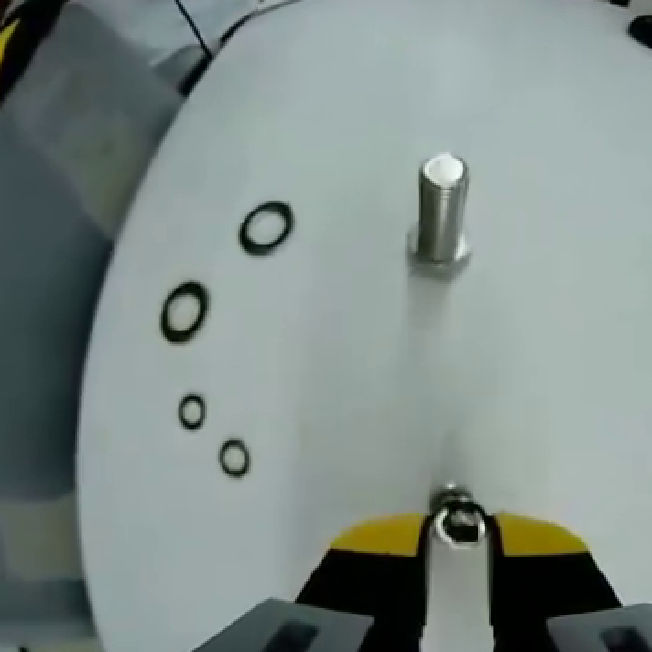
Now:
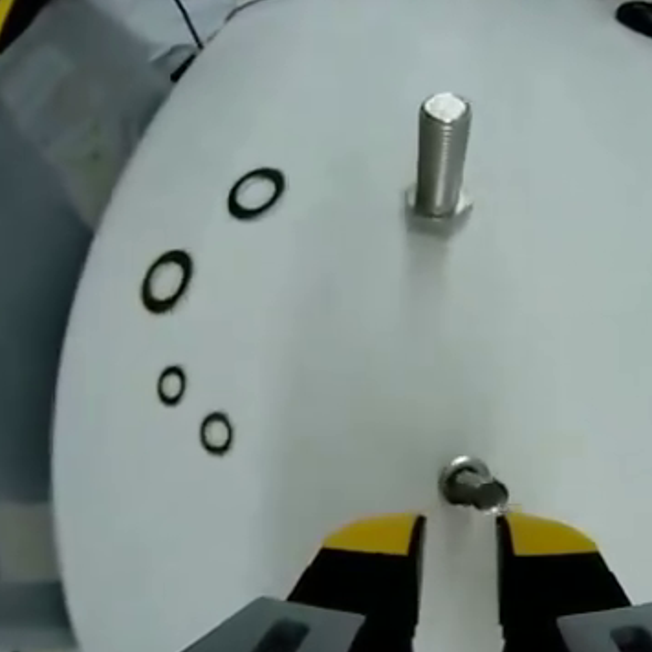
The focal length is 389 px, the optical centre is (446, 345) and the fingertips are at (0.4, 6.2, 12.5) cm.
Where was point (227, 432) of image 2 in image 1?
[244, 457]
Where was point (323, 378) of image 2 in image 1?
[330, 411]
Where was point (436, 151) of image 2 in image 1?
[436, 210]
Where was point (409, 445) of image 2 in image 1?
[408, 468]
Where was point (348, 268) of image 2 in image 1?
[354, 309]
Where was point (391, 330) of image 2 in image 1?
[393, 369]
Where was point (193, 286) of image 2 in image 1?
[209, 318]
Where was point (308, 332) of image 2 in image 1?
[317, 369]
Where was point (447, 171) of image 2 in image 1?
[447, 227]
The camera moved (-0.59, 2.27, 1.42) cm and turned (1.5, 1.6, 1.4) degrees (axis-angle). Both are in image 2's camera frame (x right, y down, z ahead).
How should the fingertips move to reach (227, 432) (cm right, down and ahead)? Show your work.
Match in image 1: (244, 457)
Lens distortion: too large to triangulate
Estimated depth ≈ 14.3 cm
Right of the camera ≈ -9.3 cm
Down from the camera ≈ 3.7 cm
Offset = (right, down, depth) − fingertips = (-9.3, 3.7, 14.3) − (0.4, 6.2, 12.5) = (-9.7, -2.5, 1.8) cm
If I closed now, would that point be between the fingertips? no
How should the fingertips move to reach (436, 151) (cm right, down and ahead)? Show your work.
Match in image 1: (436, 210)
Lens distortion: too large to triangulate
Estimated depth ≈ 13.2 cm
Right of the camera ≈ -0.4 cm
Down from the camera ≈ -7.2 cm
Offset = (right, down, depth) − fingertips = (-0.4, -7.2, 13.2) − (0.4, 6.2, 12.5) = (-0.8, -13.4, 0.7) cm
If I closed now, would that point be between the fingertips? no
